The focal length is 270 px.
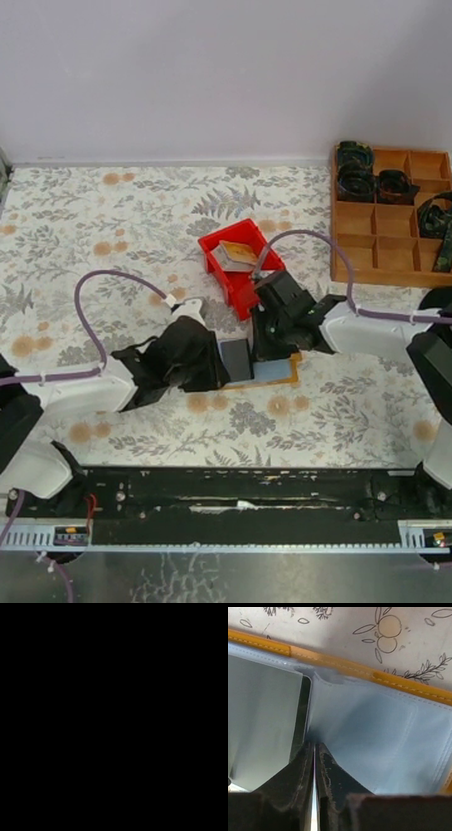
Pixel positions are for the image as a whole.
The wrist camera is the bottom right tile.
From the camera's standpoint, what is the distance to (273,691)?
0.14m

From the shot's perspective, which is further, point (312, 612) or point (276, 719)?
point (276, 719)

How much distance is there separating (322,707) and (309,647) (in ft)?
0.10

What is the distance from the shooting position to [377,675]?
129 millimetres

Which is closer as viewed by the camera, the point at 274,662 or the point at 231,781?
the point at 274,662

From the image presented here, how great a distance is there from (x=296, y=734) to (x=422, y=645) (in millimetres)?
77

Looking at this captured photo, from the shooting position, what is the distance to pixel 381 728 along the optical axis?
0.438 feet

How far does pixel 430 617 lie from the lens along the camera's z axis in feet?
0.38

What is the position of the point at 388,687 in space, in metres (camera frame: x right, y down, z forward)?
(0.022, -0.015, 0.128)

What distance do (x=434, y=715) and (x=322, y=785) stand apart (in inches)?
2.53

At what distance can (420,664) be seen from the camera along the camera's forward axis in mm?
124

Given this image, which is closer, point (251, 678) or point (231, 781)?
point (251, 678)

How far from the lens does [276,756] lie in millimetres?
158

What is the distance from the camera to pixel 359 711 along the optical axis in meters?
0.13

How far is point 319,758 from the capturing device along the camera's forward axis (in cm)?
11.7

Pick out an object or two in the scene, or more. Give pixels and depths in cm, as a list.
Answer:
- grey card (254, 713): 15.1 cm

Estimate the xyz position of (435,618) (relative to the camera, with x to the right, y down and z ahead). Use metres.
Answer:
(0.039, -0.042, 0.115)
